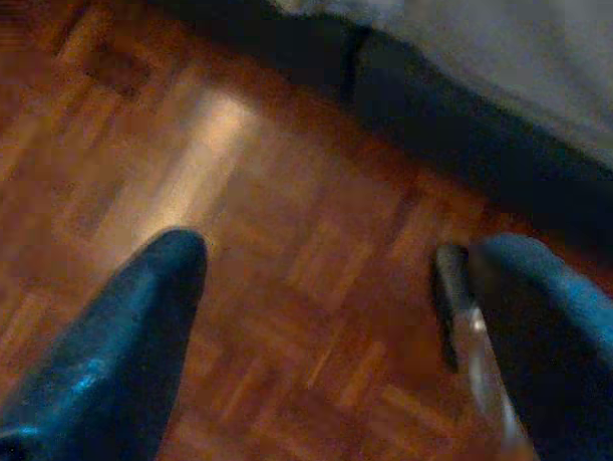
[request] Looking from the camera, how much further away is the point at (275, 95) than the point at (491, 87)?
A. 14.8 cm
B. 29.8 cm
C. 7.4 cm
[reply] B.
[request] Looking from the camera, how much further away is the point at (314, 235) than the point at (535, 378)?
A. 60.8 cm
B. 121.1 cm
[reply] A.
[request] Looking from the camera, how much further away is the point at (405, 13) than the point at (480, 260)?
A. 27.6 cm
B. 14.1 cm
C. 54.2 cm
[reply] A.
[request] In this picture, how far from the camera is the wooden floor at (237, 188)?
A. 99.5 cm
B. 203.1 cm
C. 142.1 cm
D. 69.6 cm
[reply] D.
[request] Quick one: depth of the point at (301, 426)?
A. 66.2 cm
B. 122.8 cm
[reply] A.
[request] Estimate, in the real 3D scene, the distance from the wooden floor at (237, 188) to the point at (405, 13).
A. 74.3 cm
B. 40.9 cm
[reply] B.
